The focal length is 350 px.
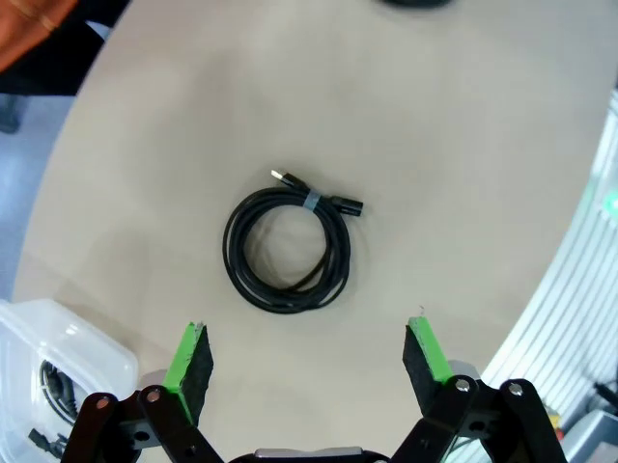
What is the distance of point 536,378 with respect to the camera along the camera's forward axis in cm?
51.1

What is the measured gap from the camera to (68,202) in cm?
36.3

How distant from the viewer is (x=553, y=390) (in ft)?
1.682

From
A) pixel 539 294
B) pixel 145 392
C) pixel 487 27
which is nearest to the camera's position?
pixel 145 392

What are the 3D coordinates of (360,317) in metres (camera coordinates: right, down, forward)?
(0.056, 0.084, 0.359)

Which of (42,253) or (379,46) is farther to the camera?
(42,253)

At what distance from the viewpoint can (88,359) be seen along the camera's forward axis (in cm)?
30.1

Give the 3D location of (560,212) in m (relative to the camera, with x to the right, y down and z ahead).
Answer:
(0.295, -0.029, 0.334)

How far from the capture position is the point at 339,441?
0.379 meters

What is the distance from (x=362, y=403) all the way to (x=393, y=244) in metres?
0.188

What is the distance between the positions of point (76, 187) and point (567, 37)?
0.651m

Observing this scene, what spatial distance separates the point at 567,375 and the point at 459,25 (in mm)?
637

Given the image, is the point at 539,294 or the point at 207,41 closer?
the point at 207,41

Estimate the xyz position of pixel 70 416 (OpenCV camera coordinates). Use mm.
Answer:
(-328, 247, 357)

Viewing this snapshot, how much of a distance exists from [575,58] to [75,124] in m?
0.637

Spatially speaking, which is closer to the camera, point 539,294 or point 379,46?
point 379,46

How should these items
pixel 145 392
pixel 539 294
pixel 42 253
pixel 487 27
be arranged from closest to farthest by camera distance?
1. pixel 145 392
2. pixel 487 27
3. pixel 42 253
4. pixel 539 294

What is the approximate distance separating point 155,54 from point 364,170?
0.271 m

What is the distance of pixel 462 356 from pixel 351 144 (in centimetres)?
26.6

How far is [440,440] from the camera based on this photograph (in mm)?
74

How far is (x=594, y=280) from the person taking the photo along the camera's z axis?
0.483 meters

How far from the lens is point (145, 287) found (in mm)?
368

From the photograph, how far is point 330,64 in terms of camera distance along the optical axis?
0.330 meters
